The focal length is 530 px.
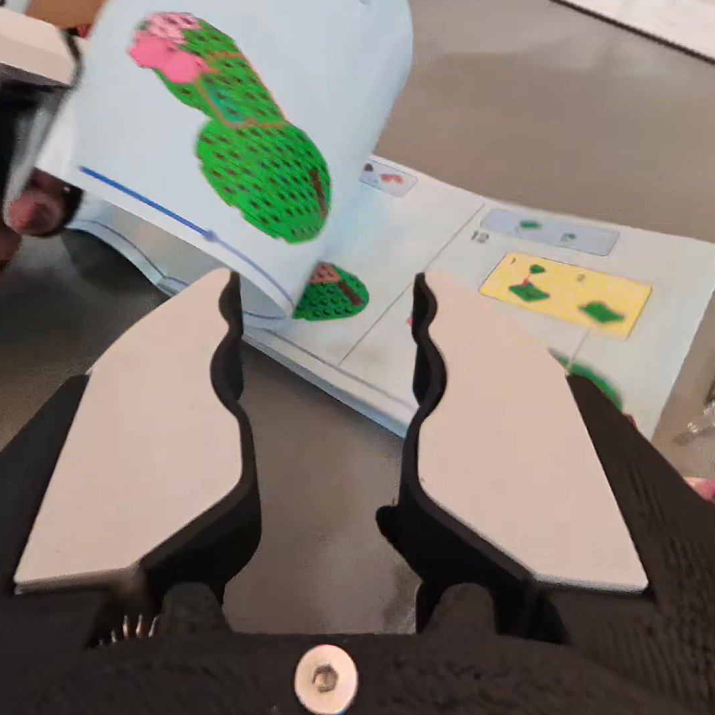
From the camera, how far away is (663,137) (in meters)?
0.275

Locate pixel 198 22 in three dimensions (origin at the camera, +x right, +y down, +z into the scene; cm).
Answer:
(-4.2, -8.8, 13.1)

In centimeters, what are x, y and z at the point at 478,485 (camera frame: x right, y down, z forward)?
(1.6, 1.7, 7.6)

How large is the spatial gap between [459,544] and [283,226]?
10.7 centimetres

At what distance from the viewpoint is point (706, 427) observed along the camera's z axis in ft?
0.588

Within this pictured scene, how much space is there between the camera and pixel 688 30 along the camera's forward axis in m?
0.331

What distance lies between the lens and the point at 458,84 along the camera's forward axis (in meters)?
0.323

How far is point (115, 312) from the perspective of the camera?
0.756ft

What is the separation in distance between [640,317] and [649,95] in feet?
0.559

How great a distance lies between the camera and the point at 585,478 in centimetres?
7.8

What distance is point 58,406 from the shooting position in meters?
0.085

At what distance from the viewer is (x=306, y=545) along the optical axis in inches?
6.63

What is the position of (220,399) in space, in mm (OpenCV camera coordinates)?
(-23, 7, 88)

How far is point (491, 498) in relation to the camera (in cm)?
7.4

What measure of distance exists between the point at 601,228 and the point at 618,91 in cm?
12.3
